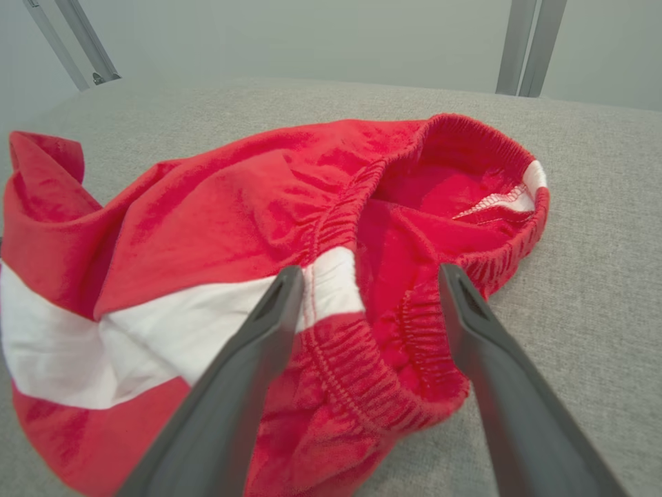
What distance is the spot at pixel (477,172) from the camera at?
It's about 7.9 in away.
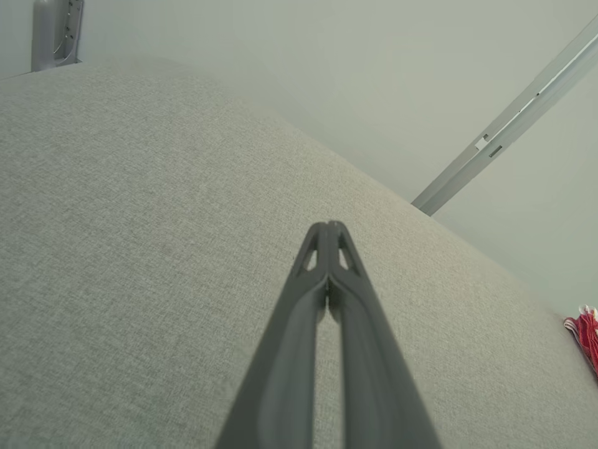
What distance is the spot at pixel (151,188) from the camera at?
It's about 9.5 in away.
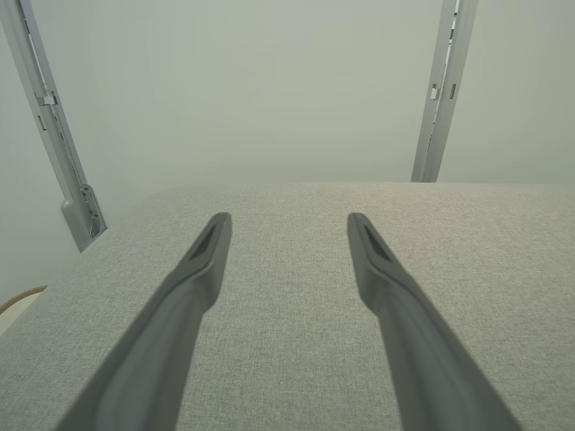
What distance is the spot at pixel (42,310) from the camera at?
It's about 11.2 in away.
